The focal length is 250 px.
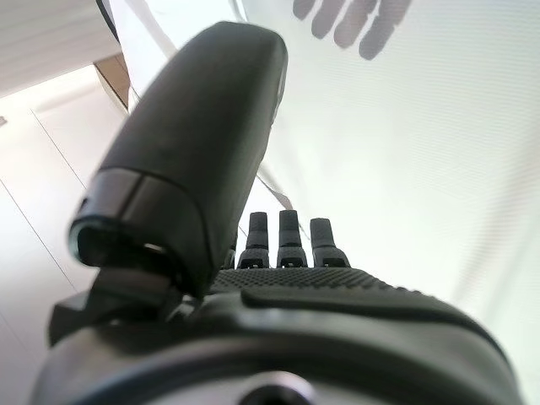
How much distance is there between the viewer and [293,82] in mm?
348

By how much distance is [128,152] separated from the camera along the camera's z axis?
0.06 meters

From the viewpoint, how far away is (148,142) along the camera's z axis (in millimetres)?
56

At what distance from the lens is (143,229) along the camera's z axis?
4.8 cm

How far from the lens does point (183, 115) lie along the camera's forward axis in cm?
6.0

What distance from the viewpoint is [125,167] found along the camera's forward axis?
0.173ft

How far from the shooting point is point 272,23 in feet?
1.06

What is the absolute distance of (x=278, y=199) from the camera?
1.771 ft
